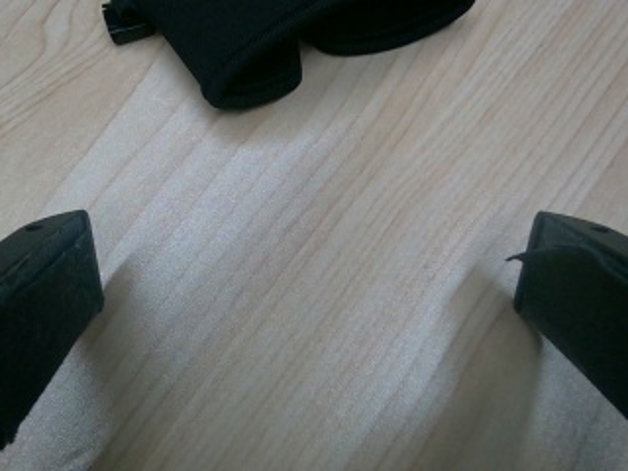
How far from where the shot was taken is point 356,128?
0.11m

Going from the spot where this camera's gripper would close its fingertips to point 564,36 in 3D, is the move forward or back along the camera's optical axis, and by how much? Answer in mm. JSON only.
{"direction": "forward", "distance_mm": 22}

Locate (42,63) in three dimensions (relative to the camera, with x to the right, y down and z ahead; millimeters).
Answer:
(-78, -49, 115)

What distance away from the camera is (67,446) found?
8.0cm

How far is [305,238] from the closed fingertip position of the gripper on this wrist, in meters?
0.01

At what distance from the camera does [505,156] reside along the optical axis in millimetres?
115

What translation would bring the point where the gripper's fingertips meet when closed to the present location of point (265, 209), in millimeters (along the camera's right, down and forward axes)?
(-12, -8, -9)

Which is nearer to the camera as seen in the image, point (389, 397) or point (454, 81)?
point (389, 397)

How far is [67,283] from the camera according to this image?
0.07m

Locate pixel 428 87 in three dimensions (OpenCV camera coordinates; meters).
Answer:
(0.032, -0.041, 0.121)

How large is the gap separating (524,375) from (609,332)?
0.03 metres

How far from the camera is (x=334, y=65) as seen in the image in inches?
4.81

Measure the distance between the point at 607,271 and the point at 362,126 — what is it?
6.6 cm

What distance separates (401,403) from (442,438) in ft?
0.03

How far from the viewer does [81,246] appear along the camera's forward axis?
7.5 cm

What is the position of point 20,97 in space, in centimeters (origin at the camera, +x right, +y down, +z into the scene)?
(-8.1, -3.8, 11.0)

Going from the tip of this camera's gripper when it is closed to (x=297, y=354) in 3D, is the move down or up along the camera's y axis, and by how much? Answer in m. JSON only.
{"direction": "down", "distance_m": 0.023}

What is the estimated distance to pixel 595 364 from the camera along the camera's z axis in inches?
2.86

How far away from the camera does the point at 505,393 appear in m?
0.09

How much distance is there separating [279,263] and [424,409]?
0.04 metres

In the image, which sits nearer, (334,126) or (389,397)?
(389,397)

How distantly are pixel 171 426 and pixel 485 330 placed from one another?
0.07 m

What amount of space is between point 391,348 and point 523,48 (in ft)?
0.32

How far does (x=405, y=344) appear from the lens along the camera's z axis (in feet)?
0.31
